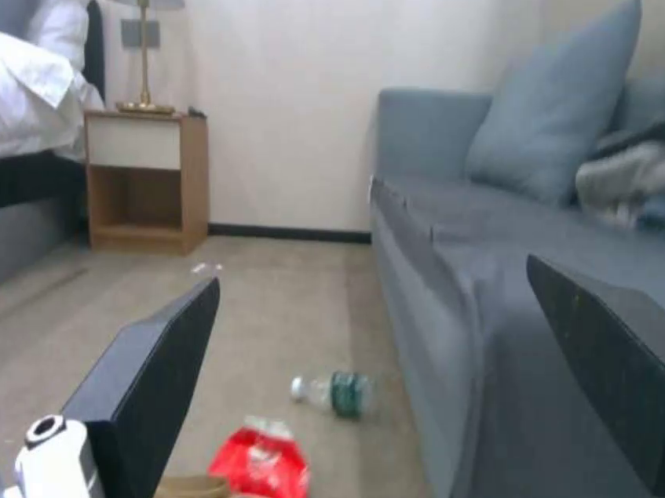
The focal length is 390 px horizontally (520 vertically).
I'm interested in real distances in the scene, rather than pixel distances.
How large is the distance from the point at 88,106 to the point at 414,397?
1.69 m

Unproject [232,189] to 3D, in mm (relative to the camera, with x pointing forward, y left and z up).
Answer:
(1934, 494, 225)

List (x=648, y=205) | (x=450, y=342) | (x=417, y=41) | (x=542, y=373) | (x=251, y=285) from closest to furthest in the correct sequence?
(x=542, y=373) → (x=450, y=342) → (x=648, y=205) → (x=251, y=285) → (x=417, y=41)

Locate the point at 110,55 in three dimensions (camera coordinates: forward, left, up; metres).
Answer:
(1.817, 1.045, 0.687)

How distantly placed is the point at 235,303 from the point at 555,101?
1.11 metres

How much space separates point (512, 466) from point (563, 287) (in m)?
0.37

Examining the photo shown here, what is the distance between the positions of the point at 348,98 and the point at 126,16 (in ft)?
3.51

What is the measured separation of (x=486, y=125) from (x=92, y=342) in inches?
57.69

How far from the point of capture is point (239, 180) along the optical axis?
1.93 m

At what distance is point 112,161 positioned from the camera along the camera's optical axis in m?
1.57

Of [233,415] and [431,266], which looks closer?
[431,266]

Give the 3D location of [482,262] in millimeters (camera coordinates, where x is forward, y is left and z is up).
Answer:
(496, -195, -13)

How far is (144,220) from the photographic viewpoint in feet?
6.03

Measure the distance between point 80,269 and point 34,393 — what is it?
0.73m

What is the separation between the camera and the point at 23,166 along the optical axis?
134.7cm

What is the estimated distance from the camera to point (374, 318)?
1223 millimetres

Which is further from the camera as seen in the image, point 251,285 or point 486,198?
point 251,285

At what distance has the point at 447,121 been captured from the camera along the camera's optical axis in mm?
1692

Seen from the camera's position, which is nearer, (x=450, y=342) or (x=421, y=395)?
(x=450, y=342)

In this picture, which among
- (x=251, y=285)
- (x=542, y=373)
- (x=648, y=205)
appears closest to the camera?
(x=542, y=373)

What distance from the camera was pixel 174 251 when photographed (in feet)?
5.45

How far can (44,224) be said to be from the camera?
5.049 ft

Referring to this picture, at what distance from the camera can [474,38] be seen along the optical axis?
5.936 ft
